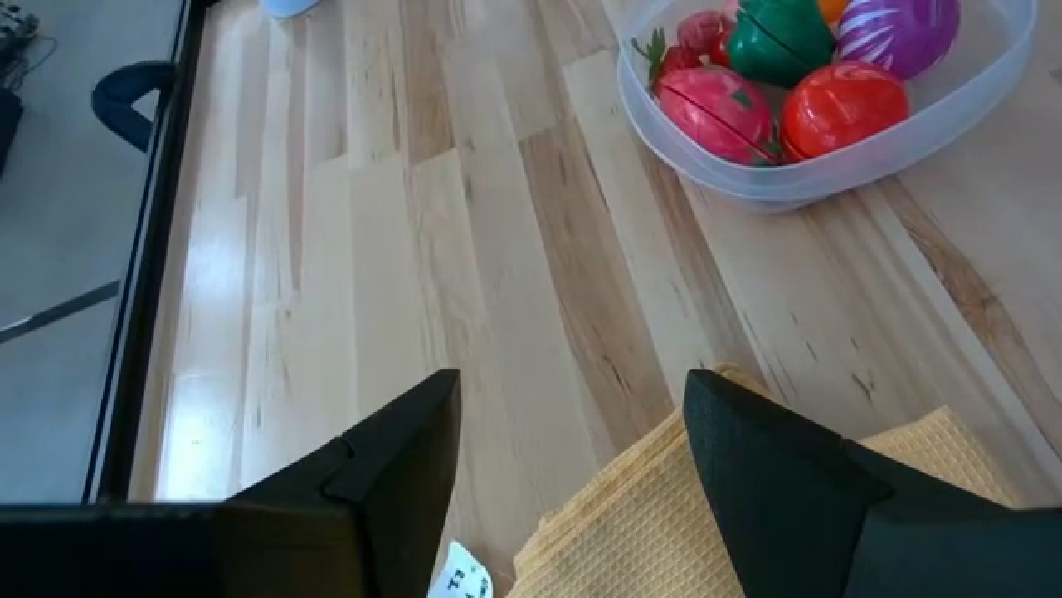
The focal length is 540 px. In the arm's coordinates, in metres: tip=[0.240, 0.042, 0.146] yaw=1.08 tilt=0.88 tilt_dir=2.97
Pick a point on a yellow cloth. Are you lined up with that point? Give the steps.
Yellow cloth: at (628, 542)
Where the gripper would land if lowered straight down: (671, 485)
Gap right in the image ≈ -0.020 m
Gap up in the image ≈ -0.020 m
Image right, in the arm's axes = (cos(yaw), sin(yaw)) = (cos(1.08), sin(1.08)) = (0.471, 0.882)
Image up, in the arm's axes = (-sin(yaw), cos(yaw)) = (-0.882, 0.471)
Move = gap right × image right + gap up × image up = -0.020 × (0.471, 0.882) + (-0.020) × (-0.882, 0.471) = (0.008, -0.027) m
Goal = tip + move = (0.240, 0.042) + (0.008, -0.027) = (0.248, 0.015) m
Distance to move = √(0.008² + (-0.027)²) = 0.028 m
Lined up (within 0.02 m)? 0.028 ≥ 0.02, so no
